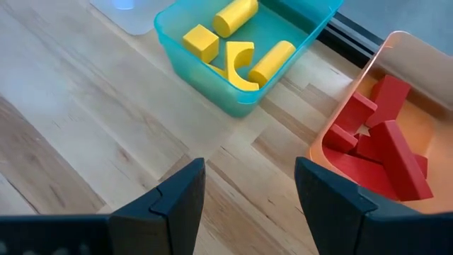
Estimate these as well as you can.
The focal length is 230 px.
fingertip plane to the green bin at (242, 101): 10.9 cm.
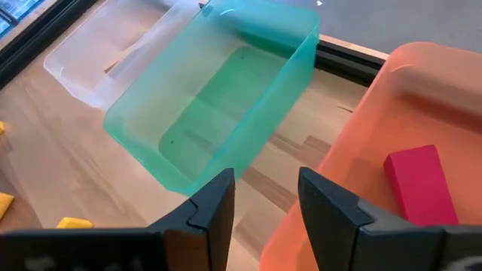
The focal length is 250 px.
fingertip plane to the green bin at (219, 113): 16.8 cm.
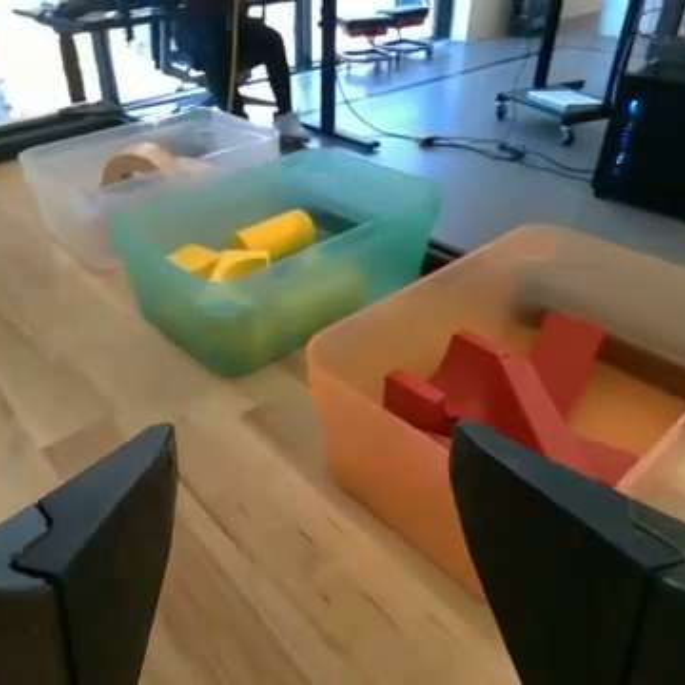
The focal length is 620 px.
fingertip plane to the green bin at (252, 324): 21.9 cm.
